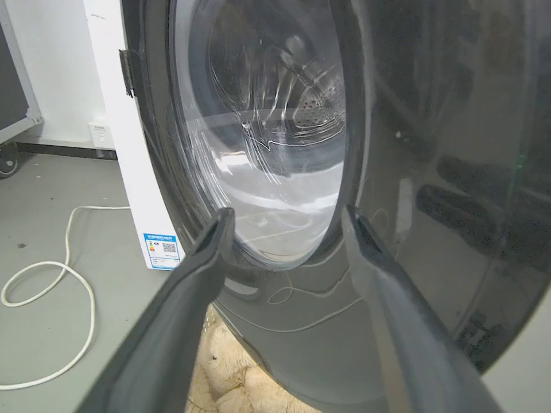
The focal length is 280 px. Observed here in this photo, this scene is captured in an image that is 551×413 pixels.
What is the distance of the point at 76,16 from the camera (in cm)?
85.0

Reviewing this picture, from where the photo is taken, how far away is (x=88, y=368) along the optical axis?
518mm

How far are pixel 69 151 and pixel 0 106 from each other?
0.258 metres

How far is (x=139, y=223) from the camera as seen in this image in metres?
0.587

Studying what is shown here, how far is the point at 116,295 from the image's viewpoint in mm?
644

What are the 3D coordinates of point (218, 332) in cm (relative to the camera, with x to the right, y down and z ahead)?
(-9.3, 20.8, 47.0)

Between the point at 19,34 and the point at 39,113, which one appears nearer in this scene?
the point at 19,34

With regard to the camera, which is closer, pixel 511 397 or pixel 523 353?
pixel 511 397

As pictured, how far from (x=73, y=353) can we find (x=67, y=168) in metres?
0.782

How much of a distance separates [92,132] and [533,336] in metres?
1.473

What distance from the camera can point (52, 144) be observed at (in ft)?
3.628

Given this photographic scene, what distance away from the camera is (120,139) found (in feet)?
1.575

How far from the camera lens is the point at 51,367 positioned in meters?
0.516

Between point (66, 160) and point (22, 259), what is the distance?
0.538m

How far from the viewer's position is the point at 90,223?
0.831m

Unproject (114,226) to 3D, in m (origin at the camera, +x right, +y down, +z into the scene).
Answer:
(-0.458, 0.057, 0.825)

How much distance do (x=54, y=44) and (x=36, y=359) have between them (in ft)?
3.052

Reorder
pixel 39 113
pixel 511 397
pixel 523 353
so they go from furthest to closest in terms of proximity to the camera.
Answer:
pixel 39 113
pixel 523 353
pixel 511 397

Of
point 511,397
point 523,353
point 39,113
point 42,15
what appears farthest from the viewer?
point 39,113

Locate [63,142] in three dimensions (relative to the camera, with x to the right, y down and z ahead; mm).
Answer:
(-812, -246, 1102)

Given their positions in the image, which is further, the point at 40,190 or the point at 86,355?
the point at 40,190

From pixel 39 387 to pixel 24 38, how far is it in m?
1.027

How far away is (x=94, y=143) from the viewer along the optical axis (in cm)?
108.6
